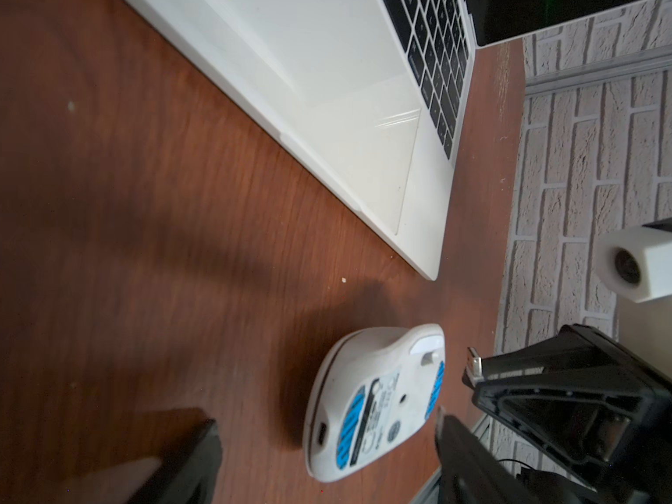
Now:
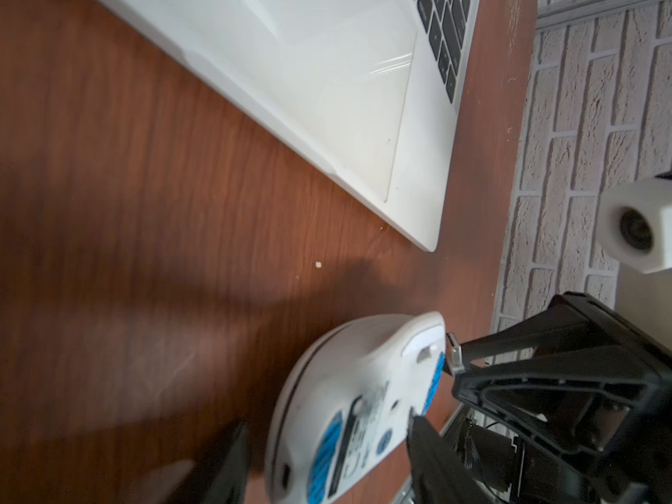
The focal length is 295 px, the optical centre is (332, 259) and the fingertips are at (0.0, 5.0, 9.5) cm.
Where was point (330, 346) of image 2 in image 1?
[355, 340]
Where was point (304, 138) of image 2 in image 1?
[341, 184]
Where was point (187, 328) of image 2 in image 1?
[258, 313]
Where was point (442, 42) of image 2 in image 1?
[441, 114]
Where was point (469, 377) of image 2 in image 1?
[488, 385]
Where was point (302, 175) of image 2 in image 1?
[336, 212]
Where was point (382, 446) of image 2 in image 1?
[392, 435]
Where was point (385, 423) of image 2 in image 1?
[395, 413]
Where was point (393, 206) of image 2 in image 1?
[402, 238]
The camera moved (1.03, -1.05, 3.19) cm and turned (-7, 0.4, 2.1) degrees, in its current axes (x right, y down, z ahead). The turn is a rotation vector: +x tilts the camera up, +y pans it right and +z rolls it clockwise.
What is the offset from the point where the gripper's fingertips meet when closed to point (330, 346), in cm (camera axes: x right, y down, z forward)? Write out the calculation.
In image 1: (355, 340)
Lens distortion: small
Corrected for the turn = (355, 340) rotated by (7, -0.4, -2.1) degrees = (355, 301)
Disparity in y = 301 - 346 = -45 px
Pixels from centre = 301 - 259 = 42 px
Depth = (focal length * move down - pixels from centre * move ahead) / disparity = (295 * (-1.05) - 42 * 3.19) / (-45) = (-309.75 - 133.98) / (-45) = -443.73 / (-45) = 9.9 cm
Right of the camera ~ -0.1 cm
Down from the camera ~ 2.7 cm
From the fingertips = (right, down, depth) - fingertips = (-0.1, 2.7, 9.9) - (0.0, 5.0, 9.5) = (-0.1, -2.3, 0.4) cm
Is that point where the fingertips would close? no
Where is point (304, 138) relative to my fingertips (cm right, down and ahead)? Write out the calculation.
In image 1: (341, 184)
Lens distortion: small
Corrected for the turn = (341, 184) rotated by (7, -0.4, -2.1) degrees = (336, 144)
Disparity in x = 336 - 304 = 32 px
Pixels from centre = 336 - 332 = 4 px
Depth = (focal length * move right - pixels from centre * move ahead) / disparity = (295 * 1.03 - 4 * 3.19) / 32 = (303.85 - 12.76) / 32 = 291.09 / 32 = 9.1 cm
Right of the camera ~ -0.8 cm
Down from the camera ~ -3.5 cm
From the fingertips = (right, down, depth) - fingertips = (-0.8, -3.5, 9.1) - (0.0, 5.0, 9.5) = (-0.8, -8.5, -0.4) cm
Is that point where the fingertips would close? no
